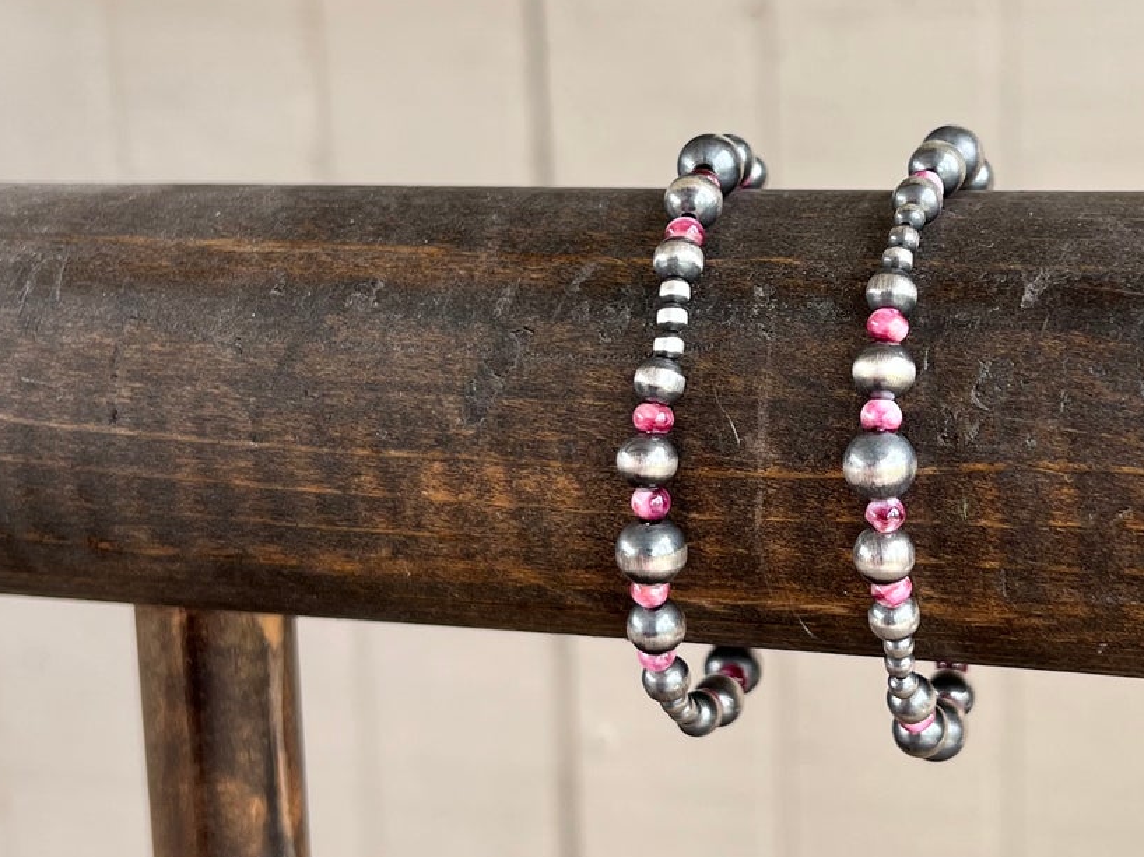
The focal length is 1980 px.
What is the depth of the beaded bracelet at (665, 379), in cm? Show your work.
Endpoints: (696, 135), (692, 737)
Actual size ≈ 9.5 cm
Apparent size = √((696 − 692)² + (737 − 135)²) = 602 px
Distance from the camera = focal length × actual size ÷ apparent size = 1980 × 9.5 ÷ 602 = 31.2 cm
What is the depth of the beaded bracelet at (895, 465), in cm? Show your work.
Endpoints: (931, 128), (907, 753)
Actual size ≈ 9.4 cm
Apparent size = √((931 − 907)² + (753 − 128)²) = 625 px
Distance from the camera = focal length × actual size ÷ apparent size = 1980 × 9.4 ÷ 625 = 29.8 cm
